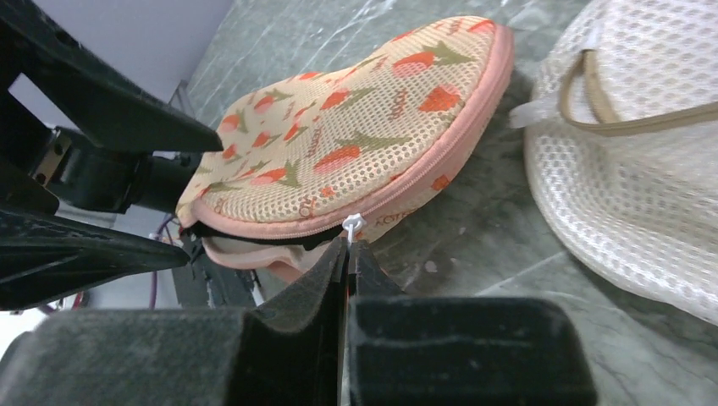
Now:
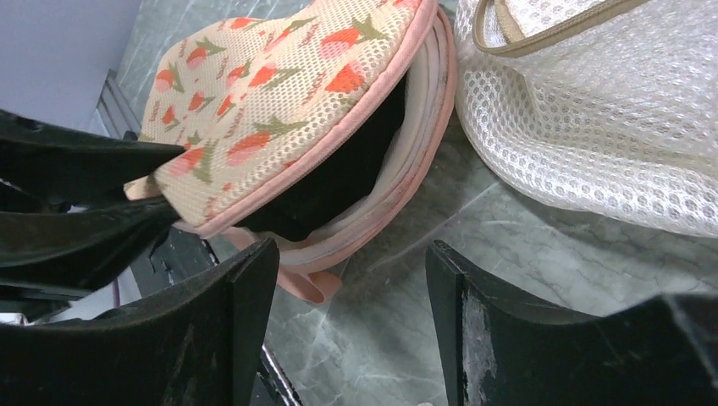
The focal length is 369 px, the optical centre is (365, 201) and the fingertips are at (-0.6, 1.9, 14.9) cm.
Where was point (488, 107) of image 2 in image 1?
[564, 176]
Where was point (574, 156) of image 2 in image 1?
[658, 243]
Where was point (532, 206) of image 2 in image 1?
[599, 284]
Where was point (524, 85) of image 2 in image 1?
[605, 158]
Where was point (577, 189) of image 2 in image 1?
[661, 280]
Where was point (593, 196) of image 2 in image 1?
[681, 292]
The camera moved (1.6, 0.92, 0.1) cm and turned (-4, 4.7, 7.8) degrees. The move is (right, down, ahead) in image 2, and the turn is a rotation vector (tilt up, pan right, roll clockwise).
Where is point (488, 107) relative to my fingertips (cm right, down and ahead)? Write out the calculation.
In image 1: (564, 176)
Lens distortion: small
Without the rotation = (564, 176) rotated by (4, -4.7, -7.8) degrees = (522, 127)
Shift in x = 522 − 488 = 34 px
Pixels from centre = 522 − 365 = 157 px
Depth = (focal length × move right − pixels from centre × move ahead) ÷ shift = (369 × 1.6 − 157 × 0.1) ÷ 34 = (590.4 − 15.7) ÷ 34 = 574.7 ÷ 34 = 16.9 cm
Right of the camera = (x − centre x) × depth ÷ focal length = (488 − 365) × 16.9 ÷ 369 = 5.6 cm
Down from the camera = (y − centre y) × depth ÷ focal length = (107 − 201) × 16.9 ÷ 369 = -4.3 cm
From the fingertips = (right, down, depth) − fingertips = (5.6, -4.3, 16.9) − (-0.6, 1.9, 14.9) = (6.2, -6.2, 2.0) cm
Is that point where the fingertips would close? no
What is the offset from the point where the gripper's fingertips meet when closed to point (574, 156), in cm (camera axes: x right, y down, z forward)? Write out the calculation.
In image 1: (658, 243)
Lens distortion: small
Without the rotation = (658, 243) rotated by (4, -4.7, -7.8) degrees = (612, 180)
Shift in x = 612 − 574 = 38 px
Pixels from centre = 612 − 365 = 247 px
Depth = (focal length × move right − pixels from centre × move ahead) ÷ shift = (369 × 1.6 − 247 × 0.1) ÷ 38 = (590.4 − 24.7) ÷ 38 = 565.7 ÷ 38 = 14.9 cm
Right of the camera = (x − centre x) × depth ÷ focal length = (574 − 365) × 14.9 ÷ 369 = 8.4 cm
Down from the camera = (y − centre y) × depth ÷ focal length = (156 − 201) × 14.9 ÷ 369 = -1.8 cm
From the fingertips = (right, down, depth) − fingertips = (8.4, -1.8, 14.9) − (-0.6, 1.9, 14.9) = (9.0, -3.7, 0.0) cm
Is that point where the fingertips would close? no
